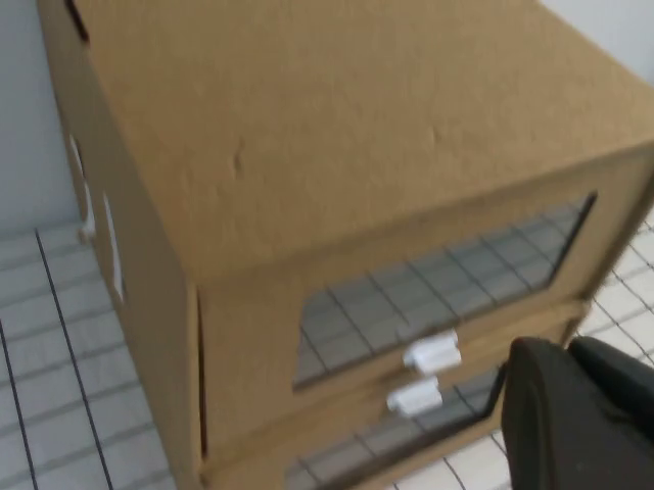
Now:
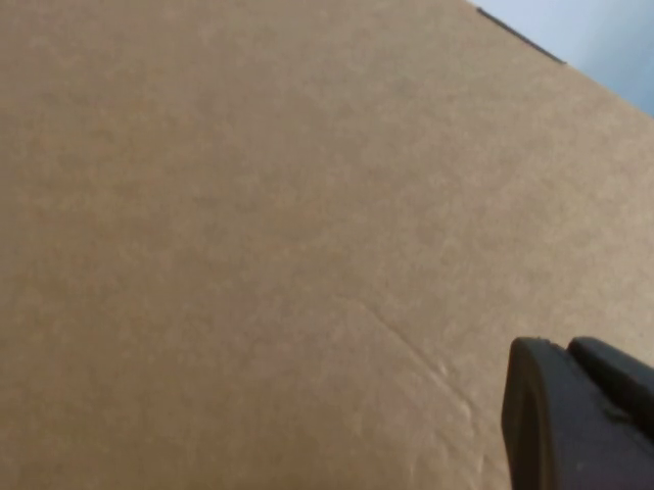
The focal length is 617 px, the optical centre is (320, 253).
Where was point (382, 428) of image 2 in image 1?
[347, 143]
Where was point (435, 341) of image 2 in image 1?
[387, 122]
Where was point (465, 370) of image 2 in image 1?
[398, 134]
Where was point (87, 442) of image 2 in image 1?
[213, 120]
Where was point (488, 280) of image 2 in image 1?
[429, 107]
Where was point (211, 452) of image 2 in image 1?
[265, 133]
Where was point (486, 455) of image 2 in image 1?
[395, 160]
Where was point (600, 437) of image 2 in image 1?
on the gripper
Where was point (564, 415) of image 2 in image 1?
on the gripper
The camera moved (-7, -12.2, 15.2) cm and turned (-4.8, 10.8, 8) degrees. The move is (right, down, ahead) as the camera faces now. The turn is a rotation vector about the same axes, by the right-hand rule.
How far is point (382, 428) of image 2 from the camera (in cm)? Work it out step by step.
Same point in image 1: (347, 143)
Lens distortion: small
With the camera's turn undone = (347, 143) rotated by (4.8, -10.8, -8) degrees = (210, 93)
Disparity in y = 93 - 428 = -335 px
Pixels from centre = 93 - 253 = -160 px
Depth = (focal length * move down - pixels from centre * move ahead) / disparity = (617 * (-12.2) - (-160) * 15.2) / (-335) = (-7527.4 - (-2432)) / (-335) = -5095.4 / (-335) = 15.2 cm
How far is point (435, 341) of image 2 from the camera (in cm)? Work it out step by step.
Same point in image 1: (387, 122)
Lens distortion: small
With the camera's turn undone = (387, 122) rotated by (4.8, -10.8, -8) degrees = (248, 67)
Disparity in y = 67 - 341 = -274 px
Pixels from centre = 67 - 253 = -186 px
Depth = (focal length * move down - pixels from centre * move ahead) / disparity = (617 * (-12.2) - (-186) * 15.2) / (-274) = (-7527.4 - (-2827.2)) / (-274) = -4700.2 / (-274) = 17.2 cm
